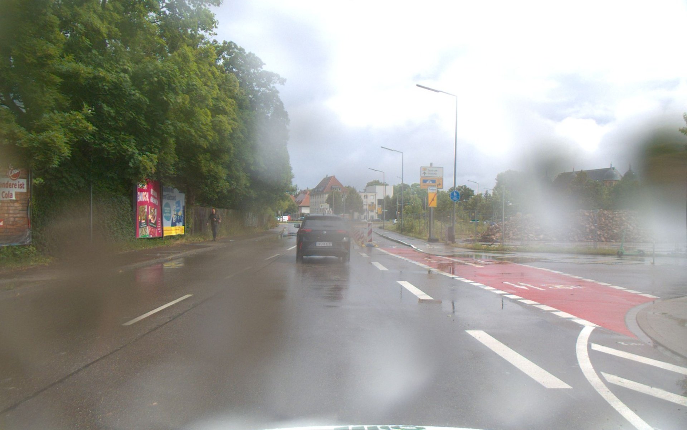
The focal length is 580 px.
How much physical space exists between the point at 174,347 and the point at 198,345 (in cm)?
27

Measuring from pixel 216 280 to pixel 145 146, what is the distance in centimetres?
622

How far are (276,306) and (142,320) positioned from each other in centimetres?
220

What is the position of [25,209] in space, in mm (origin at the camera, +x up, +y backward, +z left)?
(45, -16163, 9059)

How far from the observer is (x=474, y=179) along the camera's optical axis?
1552 inches

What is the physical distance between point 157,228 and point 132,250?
5384 millimetres

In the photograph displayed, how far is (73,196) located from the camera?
1889 cm

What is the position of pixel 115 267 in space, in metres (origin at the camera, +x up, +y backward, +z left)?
(-1.48, -16.06, 6.51)

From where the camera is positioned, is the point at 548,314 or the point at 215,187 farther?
the point at 215,187

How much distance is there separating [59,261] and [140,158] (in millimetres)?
3788

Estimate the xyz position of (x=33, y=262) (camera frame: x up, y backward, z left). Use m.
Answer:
(-1.34, -16.12, 8.80)

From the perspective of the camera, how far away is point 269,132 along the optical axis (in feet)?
156

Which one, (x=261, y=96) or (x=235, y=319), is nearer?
(x=235, y=319)

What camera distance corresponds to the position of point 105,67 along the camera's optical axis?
53.0 feet

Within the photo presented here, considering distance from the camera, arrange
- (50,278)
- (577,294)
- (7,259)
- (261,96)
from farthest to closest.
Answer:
(261,96)
(7,259)
(50,278)
(577,294)

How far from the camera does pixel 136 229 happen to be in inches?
970

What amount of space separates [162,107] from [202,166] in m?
9.02

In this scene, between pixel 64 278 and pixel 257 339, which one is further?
pixel 64 278

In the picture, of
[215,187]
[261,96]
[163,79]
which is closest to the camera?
[163,79]

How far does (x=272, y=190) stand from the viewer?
161 ft

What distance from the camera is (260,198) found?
4745 cm

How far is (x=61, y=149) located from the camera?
13.3 meters

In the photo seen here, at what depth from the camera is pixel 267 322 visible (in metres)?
8.14
